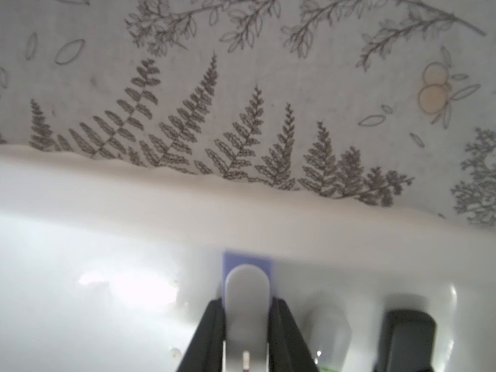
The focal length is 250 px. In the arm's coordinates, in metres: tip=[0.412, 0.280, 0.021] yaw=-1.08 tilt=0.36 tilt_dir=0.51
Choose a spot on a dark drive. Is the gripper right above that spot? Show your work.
Dark drive: at (405, 345)
Where the gripper would land: (247, 312)
Gap right in the image ≈ 0.060 m
Gap up in the image ≈ -0.009 m
Image right, in the arm's axes = (cos(yaw), sin(yaw)) = (cos(-1.08), sin(-1.08)) = (0.471, -0.882)
Image up, in the arm's axes = (-sin(yaw), cos(yaw)) = (0.882, 0.471)
Move = gap right × image right + gap up × image up = 0.060 × (0.471, -0.882) + (-0.009) × (0.882, 0.471) = (0.020, -0.057) m
New position = tip + move = (0.412, 0.280) + (0.020, -0.057) = (0.432, 0.223) m
Distance to move = √(0.020² + (-0.057)²) = 0.060 m
Lined up (within 0.02 m)? 0.060 ≥ 0.02, so no
